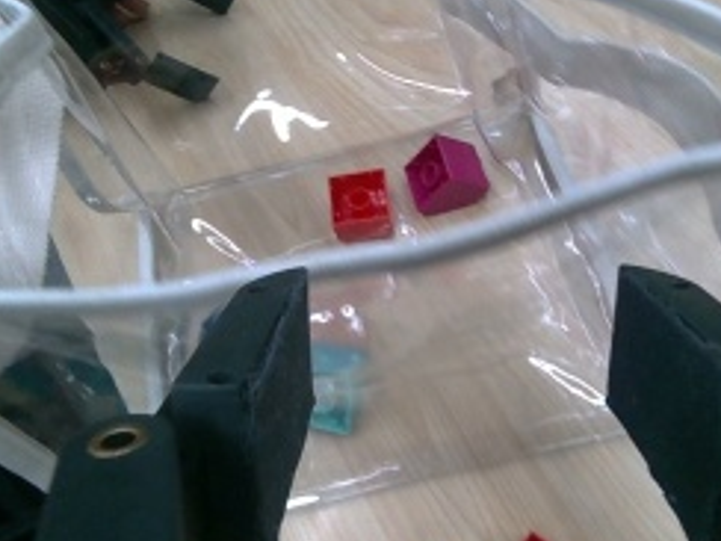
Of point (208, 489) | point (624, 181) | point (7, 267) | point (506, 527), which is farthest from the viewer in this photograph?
point (506, 527)

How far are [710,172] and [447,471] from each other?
212mm

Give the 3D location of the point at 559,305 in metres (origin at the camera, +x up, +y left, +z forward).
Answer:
(-0.018, -0.103, 0.324)

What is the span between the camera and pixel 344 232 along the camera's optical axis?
35.1 cm

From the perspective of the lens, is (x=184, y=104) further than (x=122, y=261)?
Yes

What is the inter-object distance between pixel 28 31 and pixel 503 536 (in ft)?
0.859

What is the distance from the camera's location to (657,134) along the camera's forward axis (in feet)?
1.179

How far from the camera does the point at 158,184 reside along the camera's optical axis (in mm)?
400

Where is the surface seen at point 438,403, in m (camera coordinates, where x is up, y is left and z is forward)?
(-0.065, -0.039, 0.314)

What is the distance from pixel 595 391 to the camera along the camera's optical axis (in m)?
0.303

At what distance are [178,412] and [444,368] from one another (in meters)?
0.260

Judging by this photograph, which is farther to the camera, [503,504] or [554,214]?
[503,504]

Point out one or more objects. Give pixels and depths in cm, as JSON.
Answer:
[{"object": "magenta brick", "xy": [447, 175], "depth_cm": 33.9}, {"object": "red brick", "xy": [361, 205], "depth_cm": 34.8}, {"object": "pale teal brick", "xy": [335, 388], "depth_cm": 32.5}]

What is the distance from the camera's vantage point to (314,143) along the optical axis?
395 mm

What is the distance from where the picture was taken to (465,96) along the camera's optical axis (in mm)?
393

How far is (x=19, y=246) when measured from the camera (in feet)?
0.800

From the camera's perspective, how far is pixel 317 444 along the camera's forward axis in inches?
12.40

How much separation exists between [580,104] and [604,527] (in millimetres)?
237
